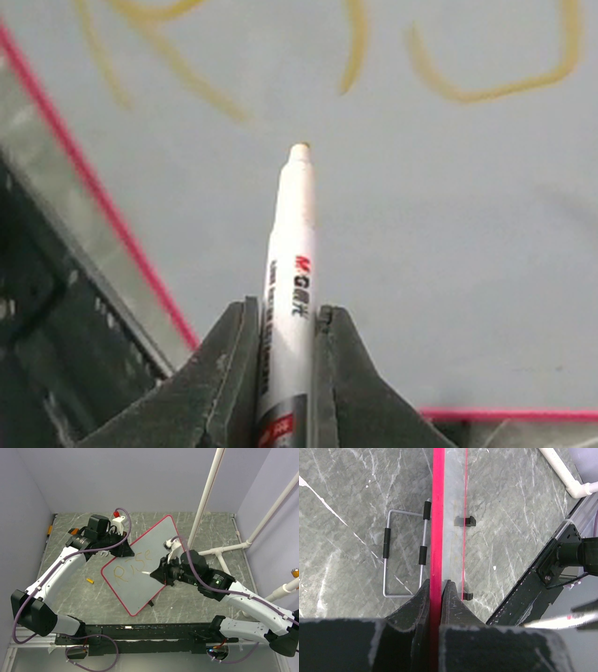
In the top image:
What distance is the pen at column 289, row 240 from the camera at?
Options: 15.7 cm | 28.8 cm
15.7 cm
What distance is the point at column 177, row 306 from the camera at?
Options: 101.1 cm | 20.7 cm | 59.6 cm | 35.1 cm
35.1 cm
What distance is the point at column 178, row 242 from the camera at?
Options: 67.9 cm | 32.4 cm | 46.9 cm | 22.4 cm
32.4 cm
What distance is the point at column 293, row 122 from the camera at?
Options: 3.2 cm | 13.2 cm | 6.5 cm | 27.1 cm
27.1 cm
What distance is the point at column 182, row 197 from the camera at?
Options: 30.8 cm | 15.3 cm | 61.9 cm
30.8 cm
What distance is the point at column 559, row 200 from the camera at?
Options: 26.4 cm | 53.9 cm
26.4 cm
